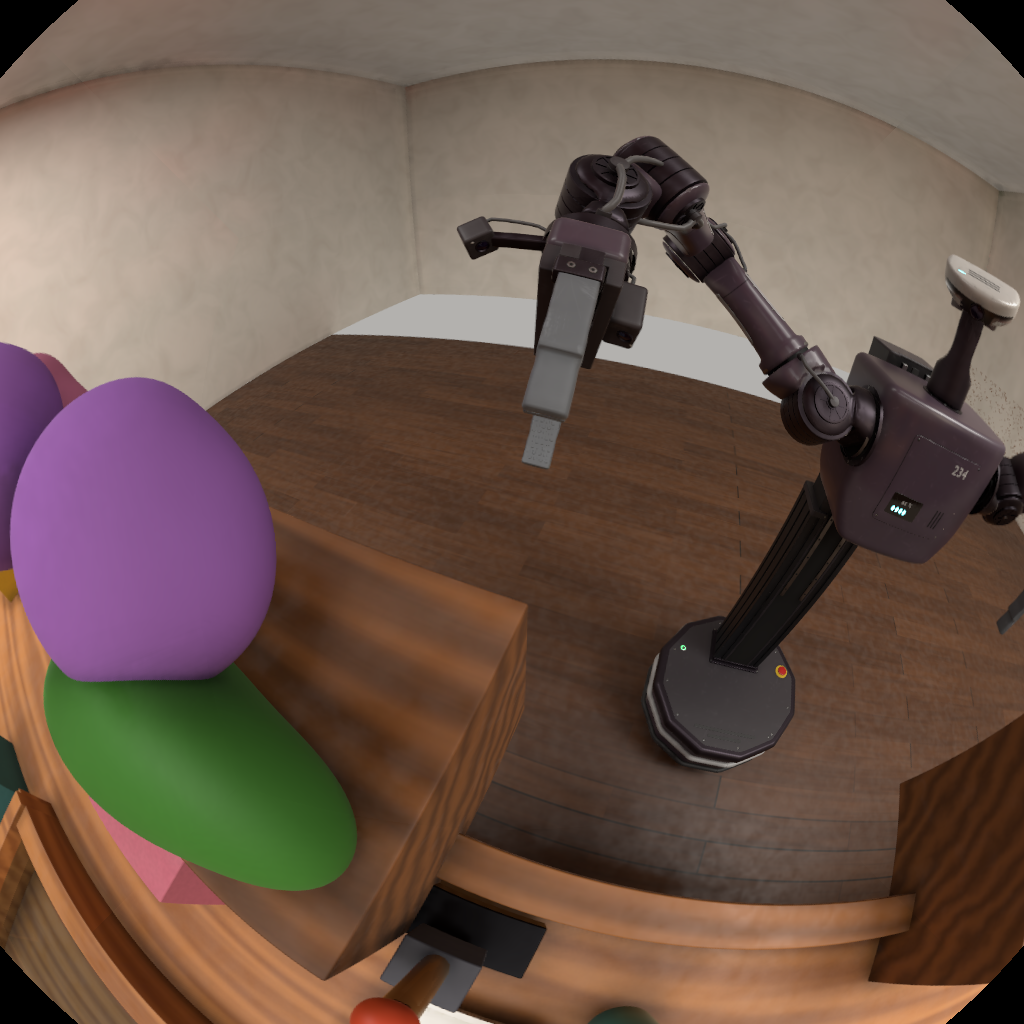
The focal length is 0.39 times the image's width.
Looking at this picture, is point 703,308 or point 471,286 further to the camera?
point 471,286

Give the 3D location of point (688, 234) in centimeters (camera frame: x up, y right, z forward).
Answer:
(30.0, 19.1, 33.6)

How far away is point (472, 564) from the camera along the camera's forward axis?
5.886 ft

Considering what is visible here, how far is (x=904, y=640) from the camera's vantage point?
1.295 m

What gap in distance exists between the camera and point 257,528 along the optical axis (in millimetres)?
132

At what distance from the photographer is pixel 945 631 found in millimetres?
1263

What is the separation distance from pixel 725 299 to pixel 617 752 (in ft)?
4.317

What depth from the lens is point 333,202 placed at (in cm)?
365.2

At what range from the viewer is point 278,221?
3115 mm

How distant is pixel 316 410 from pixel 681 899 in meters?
3.457

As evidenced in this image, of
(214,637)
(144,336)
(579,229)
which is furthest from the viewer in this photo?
(144,336)

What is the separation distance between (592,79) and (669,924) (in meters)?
6.420

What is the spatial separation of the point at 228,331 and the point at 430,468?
9.978 ft

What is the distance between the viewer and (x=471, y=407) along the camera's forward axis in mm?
2864

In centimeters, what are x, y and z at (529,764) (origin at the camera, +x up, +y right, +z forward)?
(-83.0, 5.8, 115.1)

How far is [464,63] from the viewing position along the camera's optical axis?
2.863 meters

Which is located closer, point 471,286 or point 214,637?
point 214,637

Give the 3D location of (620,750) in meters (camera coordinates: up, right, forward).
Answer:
(-0.806, 0.367, 1.170)

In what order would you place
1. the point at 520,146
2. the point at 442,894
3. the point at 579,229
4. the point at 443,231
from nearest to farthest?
1. the point at 579,229
2. the point at 442,894
3. the point at 520,146
4. the point at 443,231

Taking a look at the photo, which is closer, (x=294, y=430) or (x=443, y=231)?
(x=294, y=430)

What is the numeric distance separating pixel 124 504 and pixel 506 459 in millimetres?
2317

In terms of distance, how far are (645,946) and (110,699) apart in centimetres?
46.3

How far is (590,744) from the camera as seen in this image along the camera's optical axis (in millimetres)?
1194
